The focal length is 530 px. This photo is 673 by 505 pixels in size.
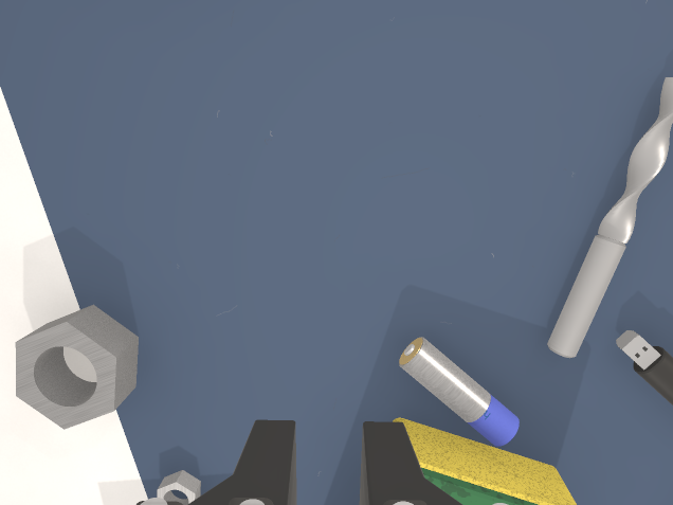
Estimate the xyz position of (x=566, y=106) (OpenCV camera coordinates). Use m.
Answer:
(0.081, -0.051, 0.188)

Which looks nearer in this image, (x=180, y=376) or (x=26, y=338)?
(x=26, y=338)

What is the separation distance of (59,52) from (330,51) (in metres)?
0.099

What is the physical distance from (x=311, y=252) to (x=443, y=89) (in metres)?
0.076

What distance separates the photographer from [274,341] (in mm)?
213

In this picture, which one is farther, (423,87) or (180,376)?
(180,376)

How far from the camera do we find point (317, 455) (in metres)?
0.223

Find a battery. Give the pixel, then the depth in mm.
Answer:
[459, 392], 199 mm

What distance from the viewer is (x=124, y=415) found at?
22.4 centimetres

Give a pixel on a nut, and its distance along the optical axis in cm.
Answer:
(58, 381), 21.1 cm

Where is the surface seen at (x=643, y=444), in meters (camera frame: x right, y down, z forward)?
(0.123, 0.077, 0.215)

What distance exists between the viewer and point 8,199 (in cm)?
20.6

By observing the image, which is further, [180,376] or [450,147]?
[180,376]

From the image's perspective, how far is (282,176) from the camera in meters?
0.199

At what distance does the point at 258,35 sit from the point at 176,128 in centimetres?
4.5

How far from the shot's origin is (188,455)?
0.743 feet

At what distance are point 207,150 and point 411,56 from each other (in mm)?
81

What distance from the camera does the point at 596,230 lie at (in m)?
0.197

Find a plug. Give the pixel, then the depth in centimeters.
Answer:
(669, 379), 19.6 centimeters

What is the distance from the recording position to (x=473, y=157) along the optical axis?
0.636 ft
